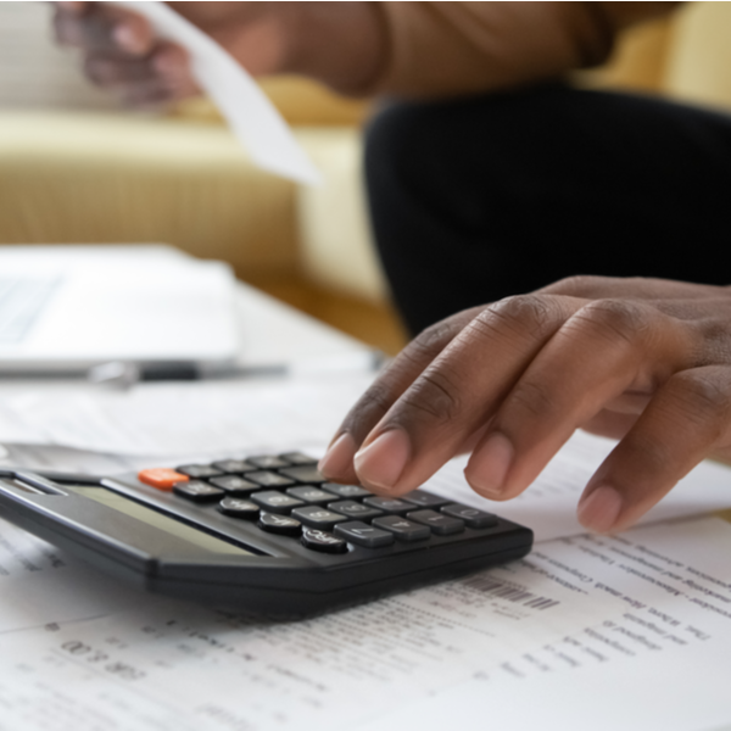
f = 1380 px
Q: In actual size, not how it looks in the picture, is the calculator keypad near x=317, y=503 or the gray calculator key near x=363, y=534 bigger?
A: The calculator keypad.
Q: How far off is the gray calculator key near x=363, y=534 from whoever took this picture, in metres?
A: ~0.353 meters.
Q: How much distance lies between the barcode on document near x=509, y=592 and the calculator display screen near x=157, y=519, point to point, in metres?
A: ~0.094 meters.
